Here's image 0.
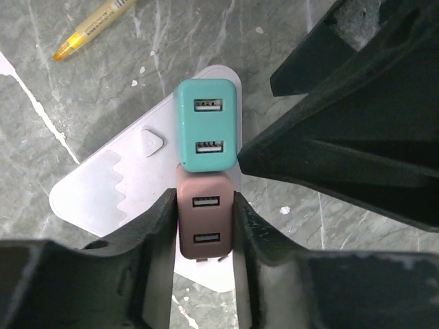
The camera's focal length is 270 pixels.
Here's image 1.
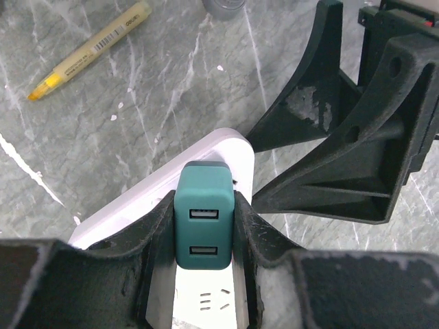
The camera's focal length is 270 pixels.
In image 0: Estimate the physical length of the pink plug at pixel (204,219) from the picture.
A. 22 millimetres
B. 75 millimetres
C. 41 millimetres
C
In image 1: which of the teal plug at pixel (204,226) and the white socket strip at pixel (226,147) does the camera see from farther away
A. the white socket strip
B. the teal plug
A
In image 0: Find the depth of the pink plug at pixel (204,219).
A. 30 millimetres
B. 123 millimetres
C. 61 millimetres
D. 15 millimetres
B
